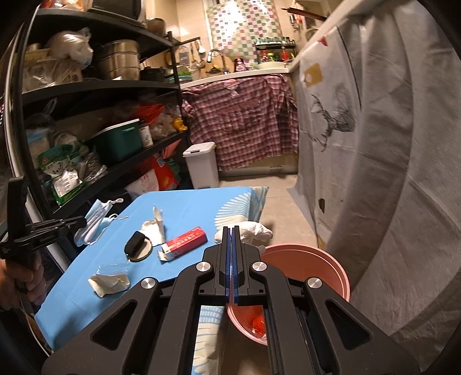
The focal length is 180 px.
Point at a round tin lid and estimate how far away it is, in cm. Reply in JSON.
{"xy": [143, 252], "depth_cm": 37.5}
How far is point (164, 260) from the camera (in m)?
0.352
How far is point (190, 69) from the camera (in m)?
1.536
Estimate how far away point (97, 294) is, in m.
0.249
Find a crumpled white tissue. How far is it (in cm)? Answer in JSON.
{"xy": [253, 231], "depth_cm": 13.7}
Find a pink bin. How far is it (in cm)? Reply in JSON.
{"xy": [311, 260], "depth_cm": 36.6}
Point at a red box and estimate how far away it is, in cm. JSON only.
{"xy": [186, 239], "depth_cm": 37.9}
